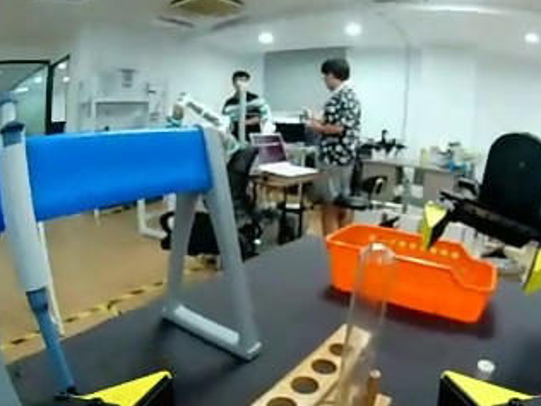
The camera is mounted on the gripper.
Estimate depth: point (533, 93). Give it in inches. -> 148.7in.
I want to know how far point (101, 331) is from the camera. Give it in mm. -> 452mm.
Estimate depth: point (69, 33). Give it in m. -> 4.233m.
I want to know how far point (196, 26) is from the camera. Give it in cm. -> 462.6cm.
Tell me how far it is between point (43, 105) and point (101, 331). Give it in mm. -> 5747mm.
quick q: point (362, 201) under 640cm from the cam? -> Yes.
